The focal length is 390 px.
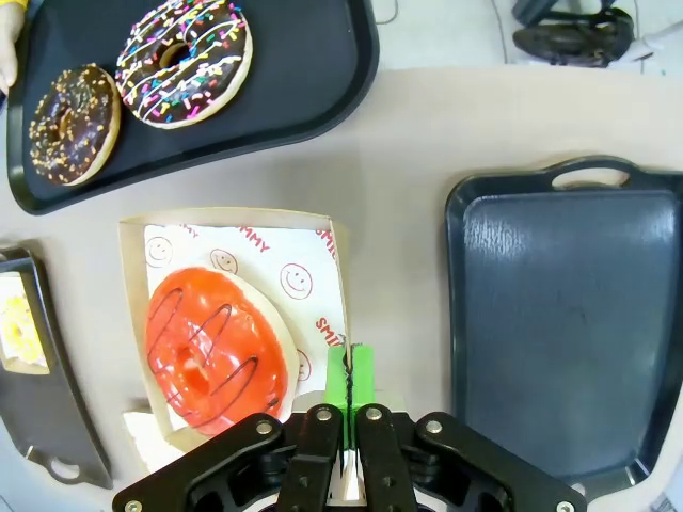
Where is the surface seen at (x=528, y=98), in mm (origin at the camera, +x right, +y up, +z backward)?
(169, 150, -301)

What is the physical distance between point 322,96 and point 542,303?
28.0 centimetres

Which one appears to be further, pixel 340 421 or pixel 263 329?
pixel 263 329

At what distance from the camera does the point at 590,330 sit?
0.33m

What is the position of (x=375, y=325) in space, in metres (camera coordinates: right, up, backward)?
(0.031, -0.058, -0.364)

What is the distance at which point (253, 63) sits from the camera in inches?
12.74

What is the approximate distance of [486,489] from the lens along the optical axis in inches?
3.01

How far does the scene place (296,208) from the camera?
0.35 meters

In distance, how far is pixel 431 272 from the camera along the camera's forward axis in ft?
1.14

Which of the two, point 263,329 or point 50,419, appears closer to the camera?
point 263,329

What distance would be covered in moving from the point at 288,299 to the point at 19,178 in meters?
0.49

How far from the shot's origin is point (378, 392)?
379 mm

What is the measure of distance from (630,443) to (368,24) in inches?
21.93

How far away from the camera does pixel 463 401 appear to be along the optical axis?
36.0cm

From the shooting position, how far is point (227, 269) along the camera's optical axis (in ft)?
0.56

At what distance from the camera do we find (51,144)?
30.8cm

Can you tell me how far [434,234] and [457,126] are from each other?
99 millimetres

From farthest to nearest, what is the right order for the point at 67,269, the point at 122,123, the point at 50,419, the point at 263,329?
the point at 50,419 → the point at 67,269 → the point at 122,123 → the point at 263,329

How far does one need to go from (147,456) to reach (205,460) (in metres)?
0.46

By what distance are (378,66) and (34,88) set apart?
447 millimetres

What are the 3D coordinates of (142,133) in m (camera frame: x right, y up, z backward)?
(-0.208, 0.136, -0.350)

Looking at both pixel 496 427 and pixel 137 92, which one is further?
pixel 496 427

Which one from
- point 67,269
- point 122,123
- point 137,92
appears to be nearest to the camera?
point 137,92
